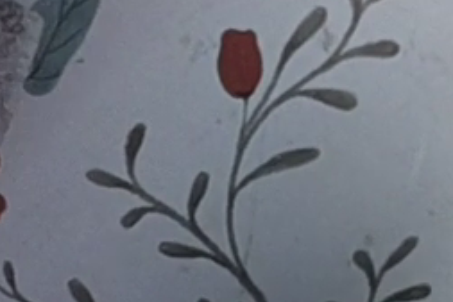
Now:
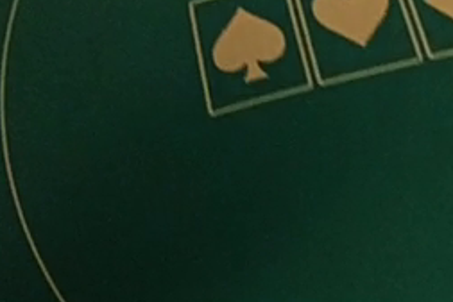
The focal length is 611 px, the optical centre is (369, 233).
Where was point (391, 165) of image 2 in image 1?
out of view
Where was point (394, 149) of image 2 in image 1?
out of view
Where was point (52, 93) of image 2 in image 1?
out of view
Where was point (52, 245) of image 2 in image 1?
out of view
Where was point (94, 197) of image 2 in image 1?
out of view
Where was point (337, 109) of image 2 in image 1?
out of view
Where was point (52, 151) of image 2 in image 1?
out of view
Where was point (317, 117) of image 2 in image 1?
out of view
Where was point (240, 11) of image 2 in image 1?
out of view
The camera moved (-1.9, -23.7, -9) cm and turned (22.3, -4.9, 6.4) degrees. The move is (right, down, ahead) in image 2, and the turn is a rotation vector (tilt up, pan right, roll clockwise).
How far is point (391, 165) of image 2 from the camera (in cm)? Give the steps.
Same point in image 1: out of view, so can't triangulate
Depth ≈ 23.1 cm
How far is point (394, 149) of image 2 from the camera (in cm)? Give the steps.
Same point in image 1: out of view, so can't triangulate
Depth ≈ 23.2 cm
